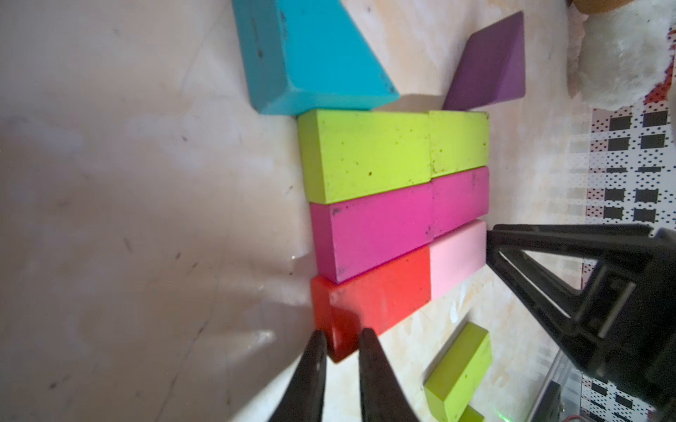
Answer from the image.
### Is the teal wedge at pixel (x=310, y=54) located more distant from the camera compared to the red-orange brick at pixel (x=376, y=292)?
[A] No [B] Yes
A

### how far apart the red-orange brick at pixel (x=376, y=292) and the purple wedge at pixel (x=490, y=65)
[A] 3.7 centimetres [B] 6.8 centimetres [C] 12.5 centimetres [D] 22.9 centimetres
C

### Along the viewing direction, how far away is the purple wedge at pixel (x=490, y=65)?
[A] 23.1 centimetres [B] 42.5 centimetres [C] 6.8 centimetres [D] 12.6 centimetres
D

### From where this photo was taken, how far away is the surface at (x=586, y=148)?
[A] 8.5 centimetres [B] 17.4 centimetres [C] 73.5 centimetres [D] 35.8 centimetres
D

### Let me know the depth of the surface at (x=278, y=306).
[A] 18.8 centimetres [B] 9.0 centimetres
B

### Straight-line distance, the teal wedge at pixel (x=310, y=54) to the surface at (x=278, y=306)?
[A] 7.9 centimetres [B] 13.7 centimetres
A

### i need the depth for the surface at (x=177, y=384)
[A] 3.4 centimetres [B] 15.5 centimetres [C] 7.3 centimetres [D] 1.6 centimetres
C

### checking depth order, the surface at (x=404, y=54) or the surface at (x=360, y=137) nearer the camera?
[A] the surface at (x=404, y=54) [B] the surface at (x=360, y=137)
B

